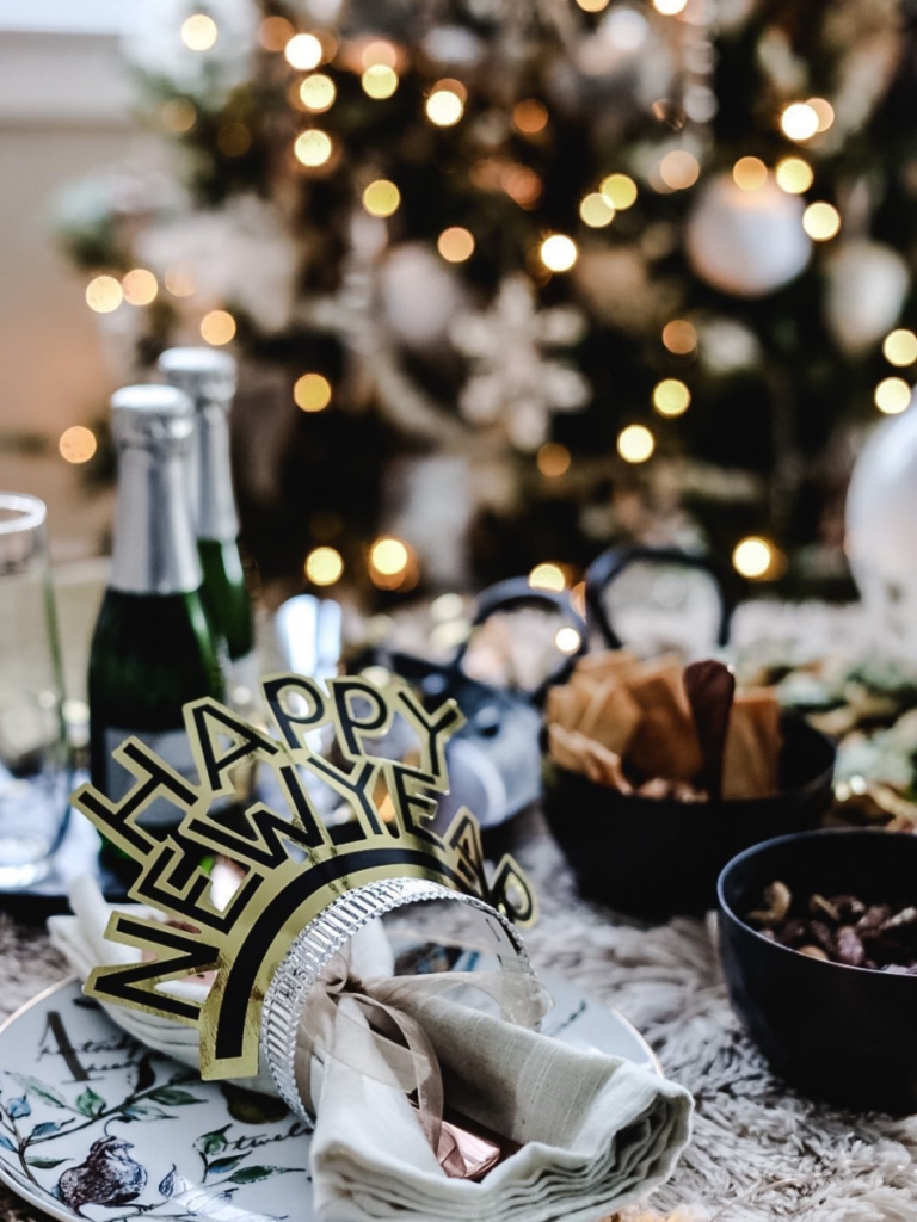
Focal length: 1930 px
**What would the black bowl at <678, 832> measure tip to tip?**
126 millimeters, roughly.

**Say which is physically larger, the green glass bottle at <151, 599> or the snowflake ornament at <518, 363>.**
The green glass bottle, in real size.

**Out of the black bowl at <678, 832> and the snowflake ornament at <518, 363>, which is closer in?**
The nearer one is the black bowl.

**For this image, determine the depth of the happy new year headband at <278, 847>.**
Around 731 millimeters.

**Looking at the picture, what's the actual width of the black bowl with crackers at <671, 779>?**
It measures about 137 millimeters.

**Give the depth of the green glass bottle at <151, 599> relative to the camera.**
The green glass bottle at <151, 599> sits about 959 millimeters away.

